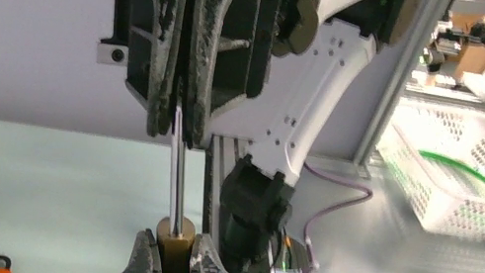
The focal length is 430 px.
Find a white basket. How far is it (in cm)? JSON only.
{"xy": [463, 134], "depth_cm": 91.8}
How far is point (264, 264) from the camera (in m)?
0.586
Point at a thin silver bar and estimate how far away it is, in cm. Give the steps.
Pixel: (178, 147)
Edges: (176, 235), (178, 106)
Size in the image = √((178 − 176)² + (235 − 106)²) = 129 px
Real size ≈ 3.8 cm
Depth = focal length × real size / size in the image = 430 × 3.8 / 129 = 12.7 cm
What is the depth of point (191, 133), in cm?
11.9
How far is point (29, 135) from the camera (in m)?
0.778
